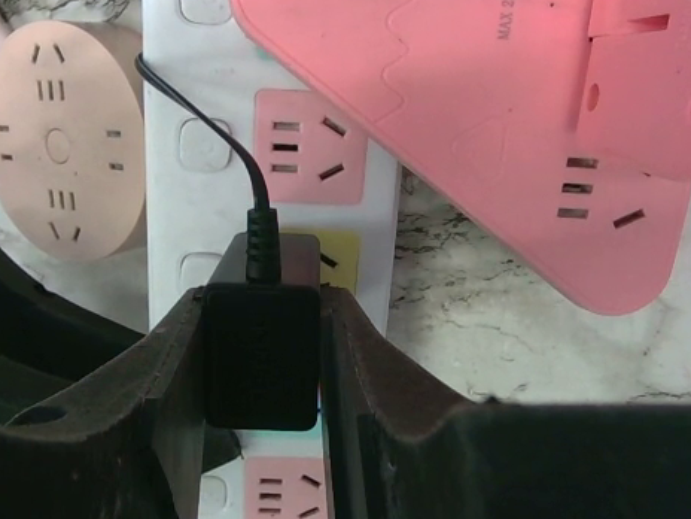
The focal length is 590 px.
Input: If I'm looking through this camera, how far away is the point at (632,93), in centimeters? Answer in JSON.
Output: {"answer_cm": 11.5}
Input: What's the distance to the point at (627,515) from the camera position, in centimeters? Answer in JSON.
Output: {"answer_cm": 3.2}
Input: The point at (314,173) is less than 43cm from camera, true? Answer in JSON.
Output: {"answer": true}
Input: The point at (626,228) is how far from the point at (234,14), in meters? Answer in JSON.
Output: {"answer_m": 0.107}
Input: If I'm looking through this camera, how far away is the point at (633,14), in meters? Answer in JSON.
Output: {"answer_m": 0.115}
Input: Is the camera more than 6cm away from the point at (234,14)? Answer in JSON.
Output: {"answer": true}
